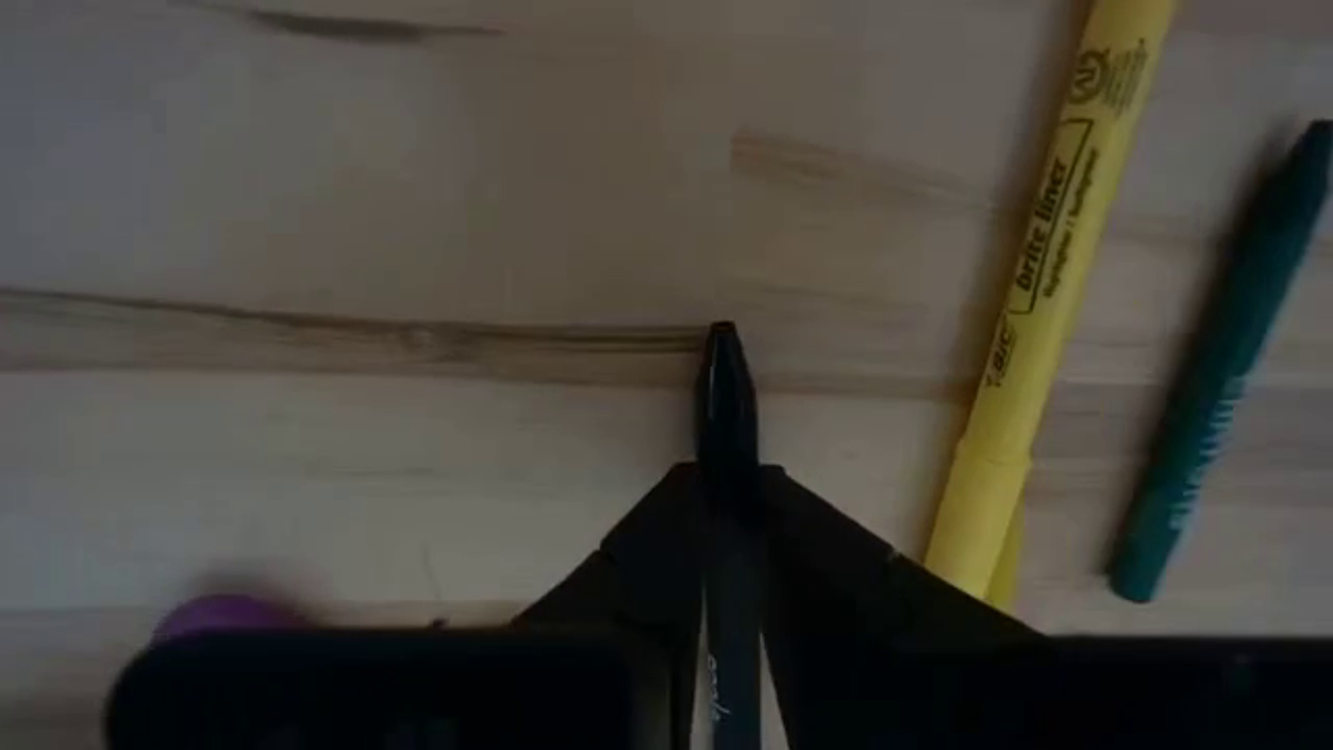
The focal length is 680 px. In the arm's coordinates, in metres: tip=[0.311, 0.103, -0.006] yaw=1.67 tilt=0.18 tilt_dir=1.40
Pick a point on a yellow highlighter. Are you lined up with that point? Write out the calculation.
Yellow highlighter: at (1042, 271)
Spot straight below the gripper: (723, 477)
Gap right in the picture: about 0.046 m
Gap up in the picture: about 0.036 m
Picture right, in the arm's axes = (cos(yaw), sin(yaw)) = (cos(1.67), sin(1.67)) = (-0.099, 0.995)
Picture up, in the arm's axes = (-sin(yaw), cos(yaw)) = (-0.995, -0.099)
Move = gap right * picture right + gap up * picture up = 0.046 * (-0.099, 0.995) + 0.036 * (-0.995, -0.099) = (-0.040, 0.042) m
New position = tip + move = (0.311, 0.103) + (-0.040, 0.042) = (0.271, 0.145) m
Length of the move = sqrt((-0.040)^2 + 0.042^2) = 0.058 m
Lined up (within 0.02 m)? 0.058 >= 0.02, so no
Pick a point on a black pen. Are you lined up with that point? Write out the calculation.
Black pen: at (725, 407)
Spot straight below the gripper: (723, 477)
Gap right in the picture: about -0.001 m
Gap up in the picture: about 0.015 m
Picture right, in the arm's axes = (cos(yaw), sin(yaw)) = (cos(1.67), sin(1.67)) = (-0.099, 0.995)
Picture up, in the arm's axes = (-sin(yaw), cos(yaw)) = (-0.995, -0.099)
Move = gap right * picture right + gap up * picture up = -0.001 * (-0.099, 0.995) + 0.015 * (-0.995, -0.099) = (-0.015, -0.002) m
New position = tip + move = (0.311, 0.103) + (-0.015, -0.002) = (0.296, 0.101) m
Length of the move = sqrt((-0.015)^2 + (-0.002)^2) = 0.015 m
Lined up (within 0.02 m)? 0.015 < 0.02, so yes
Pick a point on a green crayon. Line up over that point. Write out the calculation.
Green crayon: at (1221, 396)
Spot straight below the gripper: (723, 477)
Gap right in the picture: about 0.086 m
Gap up in the picture: about 0.013 m
Picture right, in the arm's axes = (cos(yaw), sin(yaw)) = (cos(1.67), sin(1.67)) = (-0.099, 0.995)
Picture up, in the arm's axes = (-sin(yaw), cos(yaw)) = (-0.995, -0.099)
Move = gap right * picture right + gap up * picture up = 0.086 * (-0.099, 0.995) + 0.013 * (-0.995, -0.099) = (-0.021, 0.084) m
New position = tip + move = (0.311, 0.103) + (-0.021, 0.084) = (0.290, 0.187) m
Length of the move = sqrt((-0.021)^2 + 0.084^2) = 0.087 m
Already lined up (within 0.02 m)? 0.087 >= 0.02, so no
